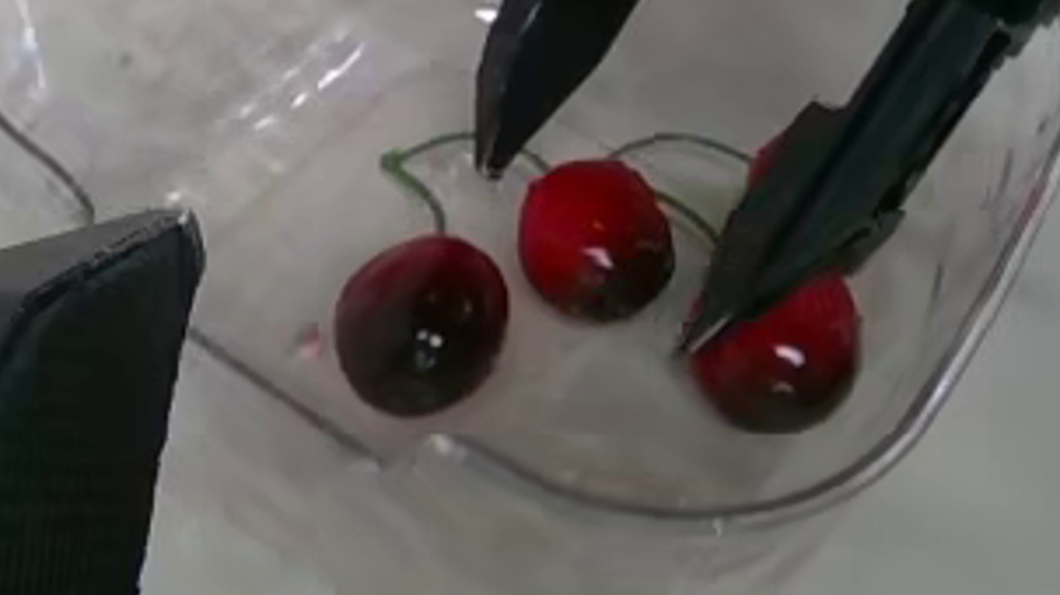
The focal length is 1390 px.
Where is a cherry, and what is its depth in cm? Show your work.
Location: (592, 222)
Opposite edges: (596, 159), (596, 320)
Apparent span = 320 - 159 = 161 px
Actual span ≈ 3.0 cm
Depth = focal length * actual span / apparent span = 1390 * 3.0 / 161 = 25.9 cm
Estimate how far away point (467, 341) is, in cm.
23.4
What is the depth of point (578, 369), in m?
0.259
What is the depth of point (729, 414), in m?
0.249
